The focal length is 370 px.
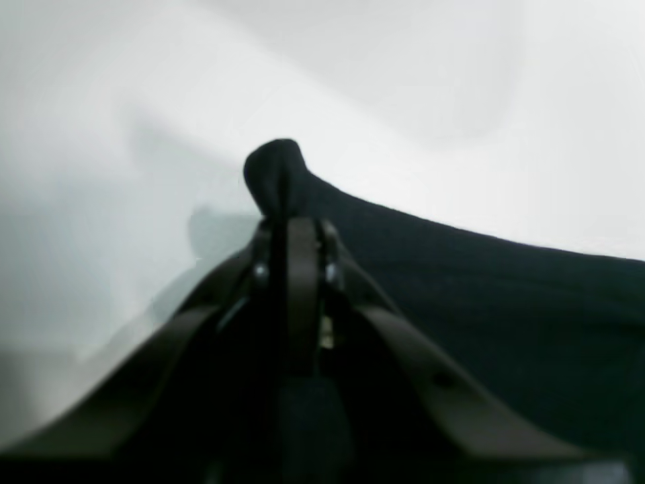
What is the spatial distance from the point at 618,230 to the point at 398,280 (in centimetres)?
12.7

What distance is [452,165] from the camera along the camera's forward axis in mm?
193

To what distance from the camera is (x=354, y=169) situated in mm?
182

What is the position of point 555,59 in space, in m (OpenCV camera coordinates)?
(0.131, -0.103, 0.218)

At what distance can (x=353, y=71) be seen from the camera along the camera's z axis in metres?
0.193

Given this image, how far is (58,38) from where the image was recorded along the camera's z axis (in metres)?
0.168

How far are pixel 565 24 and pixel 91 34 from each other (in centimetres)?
26.1

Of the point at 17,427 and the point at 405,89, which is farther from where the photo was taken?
the point at 405,89

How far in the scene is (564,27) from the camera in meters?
0.223

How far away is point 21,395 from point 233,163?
0.134 metres

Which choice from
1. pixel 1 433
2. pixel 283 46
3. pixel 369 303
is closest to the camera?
pixel 369 303

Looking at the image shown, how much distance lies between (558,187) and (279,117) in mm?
149

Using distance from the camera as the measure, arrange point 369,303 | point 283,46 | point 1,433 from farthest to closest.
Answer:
1. point 283,46
2. point 1,433
3. point 369,303

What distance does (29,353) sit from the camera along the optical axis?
0.142 meters

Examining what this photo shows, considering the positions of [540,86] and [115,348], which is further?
[540,86]

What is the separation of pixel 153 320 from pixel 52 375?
0.152ft

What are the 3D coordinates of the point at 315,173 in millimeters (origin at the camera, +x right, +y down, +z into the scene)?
(-4, -33, 179)

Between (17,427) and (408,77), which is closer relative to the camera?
(17,427)

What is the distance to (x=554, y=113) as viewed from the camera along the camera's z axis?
0.211 meters

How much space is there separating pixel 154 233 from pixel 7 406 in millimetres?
92

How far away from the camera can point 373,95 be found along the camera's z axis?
0.633 feet

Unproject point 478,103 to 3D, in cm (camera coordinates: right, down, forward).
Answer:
(8.2, -7.4, 20.3)

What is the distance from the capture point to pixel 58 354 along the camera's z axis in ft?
0.472
